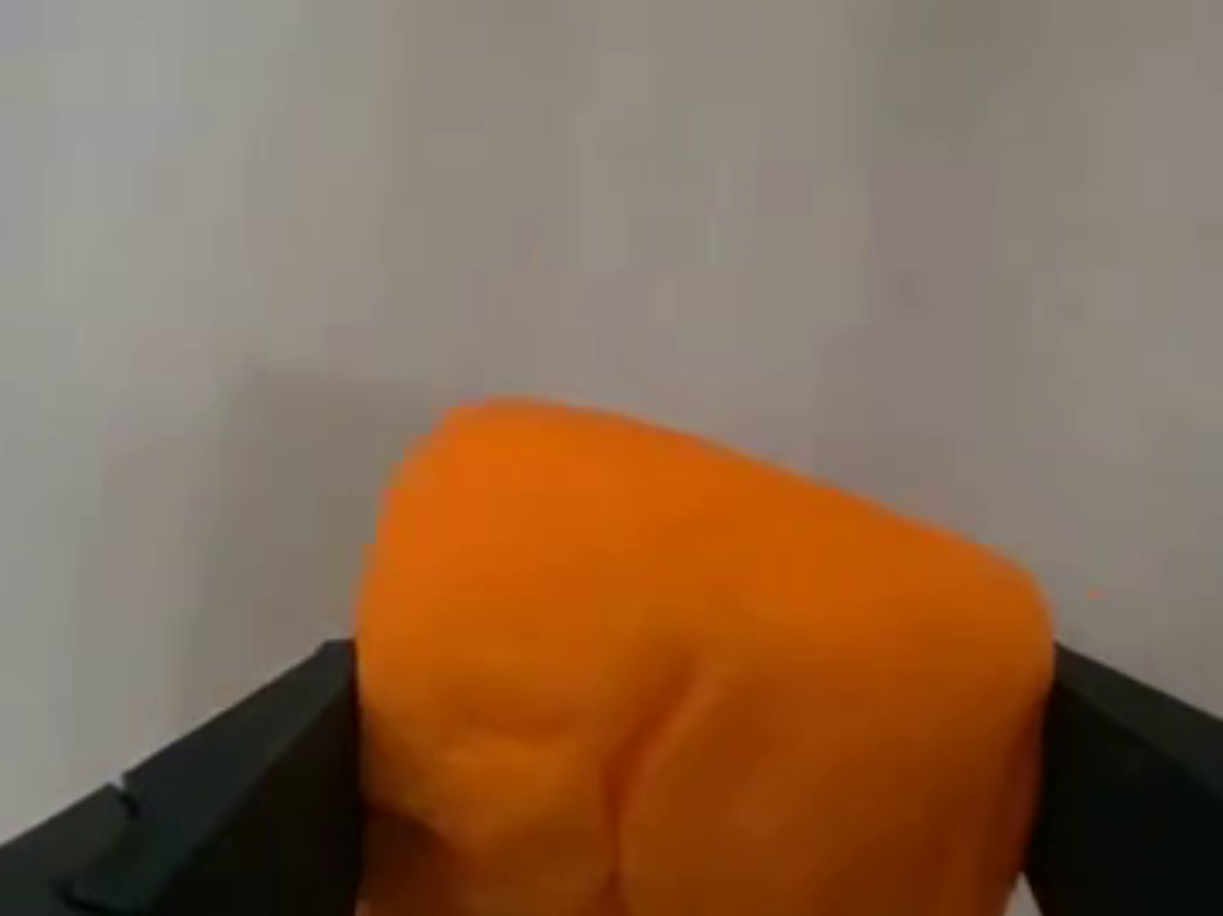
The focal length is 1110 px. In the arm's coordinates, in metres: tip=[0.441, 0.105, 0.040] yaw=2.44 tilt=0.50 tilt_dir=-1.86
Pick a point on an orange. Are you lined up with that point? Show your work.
Orange: pixel (705, 671)
Going straight down, the gripper lands at: (697, 681)
Offset right in the picture ~ 0.003 m
Offset up in the picture ~ 0.003 m
Picture right, in the arm's axes = (cos(yaw), sin(yaw)) = (cos(2.44), sin(2.44)) = (-0.764, 0.645)
Picture up, in the arm's axes = (-sin(yaw), cos(yaw)) = (-0.645, -0.764)
Move = offset right * picture right + offset up * picture up = 0.003 * (-0.764, 0.645) + 0.003 * (-0.645, -0.764) = (-0.004, 0.000) m
New position = tip + move = (0.441, 0.105) + (-0.004, 0.000) = (0.437, 0.105) m
Distance to move = sqrt((-0.004)**2 + 0.000**2) = 0.004 m
Lined up (within 0.02 m)? 0.004 < 0.02, so yes
